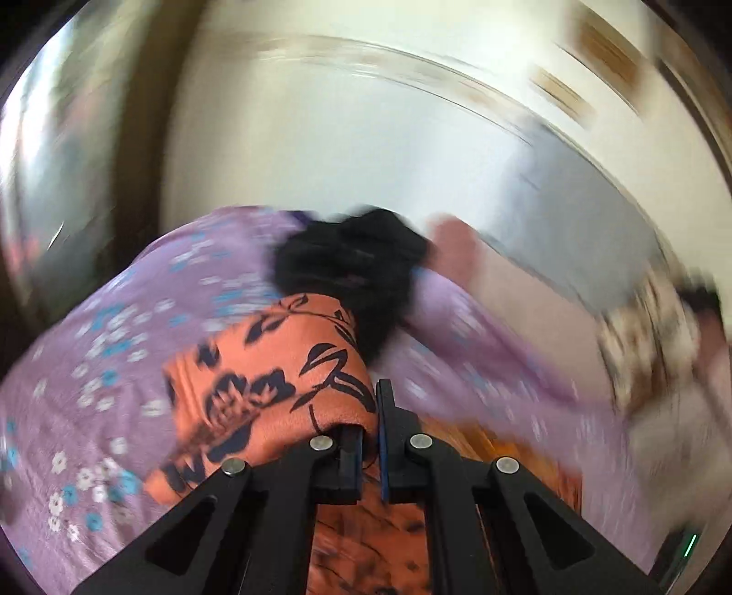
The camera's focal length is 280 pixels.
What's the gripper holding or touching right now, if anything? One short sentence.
It's holding a piece of orange fabric with a dark floral print.

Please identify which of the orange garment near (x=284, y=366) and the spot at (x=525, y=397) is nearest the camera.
The orange garment near (x=284, y=366) is nearer.

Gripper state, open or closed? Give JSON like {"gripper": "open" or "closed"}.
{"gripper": "closed"}

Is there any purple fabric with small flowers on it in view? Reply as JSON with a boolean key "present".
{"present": true}

